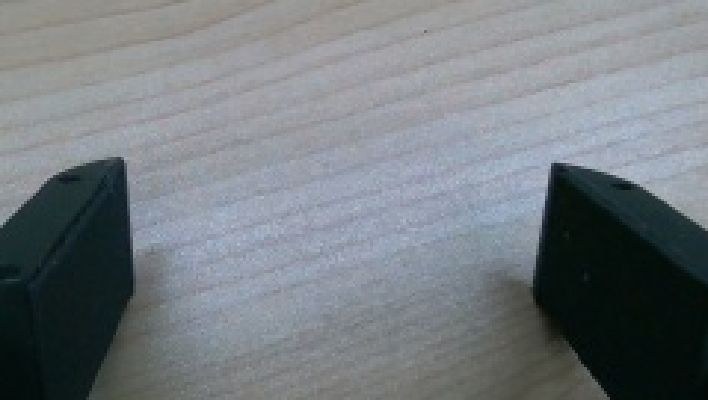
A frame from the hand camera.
[request] How far does point 653,306 lie from the point of view of this shot? No need to be exact.
[reply] About 8 cm from the camera.
[request] Give the depth of point 620,161 relative to the camera. No need to be exact.
[reply] Depth: 13 cm.
[request] Would you say point 10,345 lies more than 2.9 cm from where the camera is?
[reply] yes
[request] Depth check: which is nearer the camera, point 274,34 or point 662,365?
[reply] Point 662,365 is closer.
[request] distance from camera to point 419,54? No need to be exact.
[reply] The depth is 14 cm.
[request] What's the distance from my viewpoint to point 155,200? No need to be exact.
[reply] It's roughly 11 cm from the lens.
[request] How far would I have to move to get from point 10,345 to point 653,306 in a straight line? No need to be exact.
[reply] Around 7 cm, point to point.
